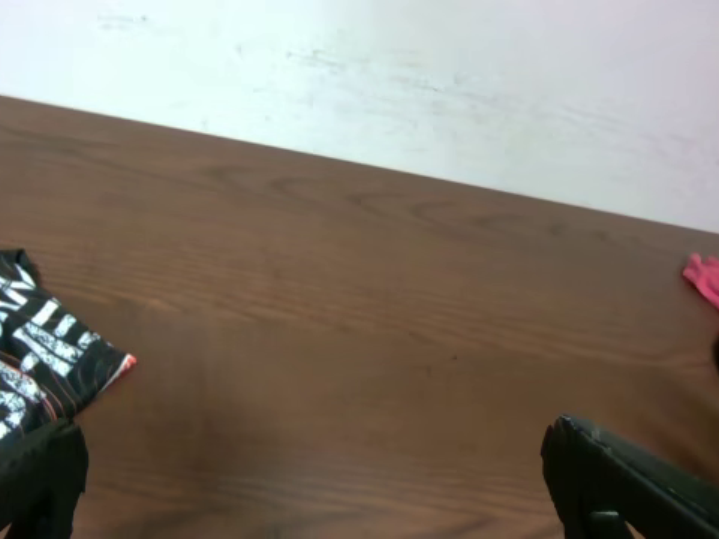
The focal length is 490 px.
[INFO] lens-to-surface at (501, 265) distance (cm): 68.1
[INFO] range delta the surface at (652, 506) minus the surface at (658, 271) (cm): -72.7
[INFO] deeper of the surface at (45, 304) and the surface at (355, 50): surface at (355, 50)
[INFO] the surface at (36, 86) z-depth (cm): 62.4
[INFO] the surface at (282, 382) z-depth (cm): 44.2
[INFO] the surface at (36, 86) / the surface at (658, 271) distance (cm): 95.6
